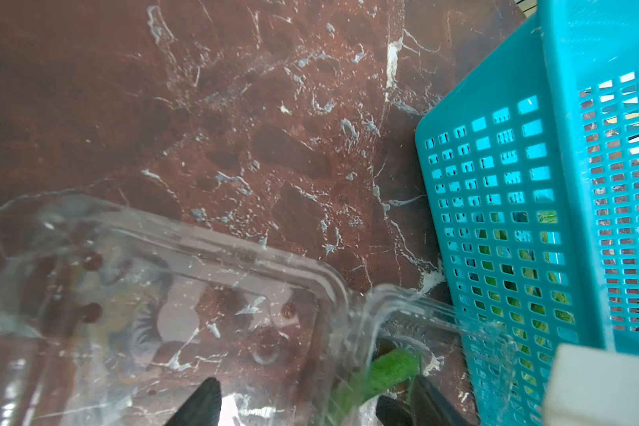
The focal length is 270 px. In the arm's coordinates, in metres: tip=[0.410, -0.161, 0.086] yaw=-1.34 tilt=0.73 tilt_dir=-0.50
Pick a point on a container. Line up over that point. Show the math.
Container: at (139, 304)
Where the gripper would land: (255, 335)
Error right in the picture: about -0.055 m
Error up in the picture: about 0.022 m
Picture right, in the arm's axes = (cos(yaw), sin(yaw)) = (cos(-1.34), sin(-1.34)) = (0.229, -0.973)
Picture up, in the arm's axes = (-sin(yaw), cos(yaw)) = (0.973, 0.229)
Move = error right * picture right + error up * picture up = -0.055 * (0.229, -0.973) + 0.022 * (0.973, 0.229) = (0.009, 0.059) m
Goal = tip + move = (0.410, -0.161) + (0.009, 0.059) = (0.419, -0.102) m
Distance to move = sqrt(0.009^2 + 0.059^2) = 0.060 m
Lined up before the move (within 0.02 m)? 0.060 >= 0.02, so no
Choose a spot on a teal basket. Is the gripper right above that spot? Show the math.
Teal basket: at (554, 145)
Where the gripper would land: (255, 335)
Error right in the picture: about 0.103 m
Error up in the picture: about 0.090 m
Picture right, in the arm's axes = (cos(yaw), sin(yaw)) = (cos(-1.34), sin(-1.34)) = (0.229, -0.973)
Picture up, in the arm's axes = (-sin(yaw), cos(yaw)) = (0.973, 0.229)
Move = error right * picture right + error up * picture up = 0.103 * (0.229, -0.973) + 0.090 * (0.973, 0.229) = (0.111, -0.080) m
Goal = tip + move = (0.410, -0.161) + (0.111, -0.080) = (0.521, -0.241) m
Distance to move = sqrt(0.111^2 + (-0.080)^2) = 0.137 m
Lined up (within 0.02 m)? 0.137 >= 0.02, so no
